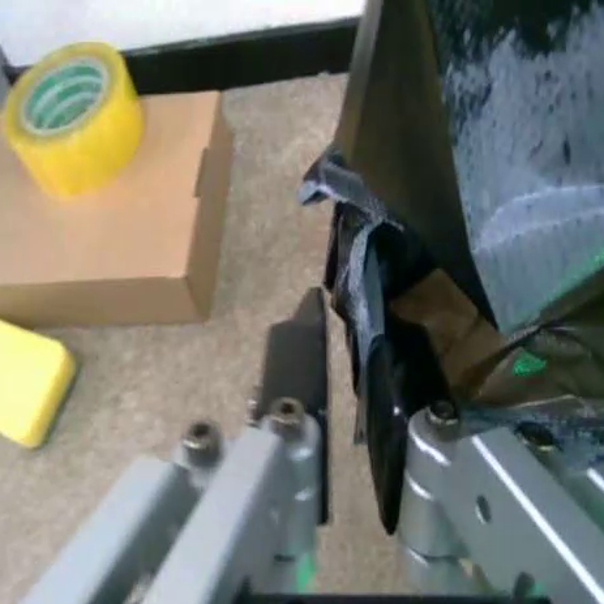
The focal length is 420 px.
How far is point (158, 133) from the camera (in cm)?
42.3
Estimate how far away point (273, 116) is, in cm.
49.9
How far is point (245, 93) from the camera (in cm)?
52.2
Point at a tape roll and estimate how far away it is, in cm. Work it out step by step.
Pixel: (63, 94)
Edges: (39, 63), (116, 171)
Apparent size = sqrt((116 - 39)**2 + (171 - 63)**2) = 133 px
Actual size ~ 12.6 cm
Distance from the camera = focal length * actual size / apparent size = 420 * 12.6 / 133 = 39.8 cm
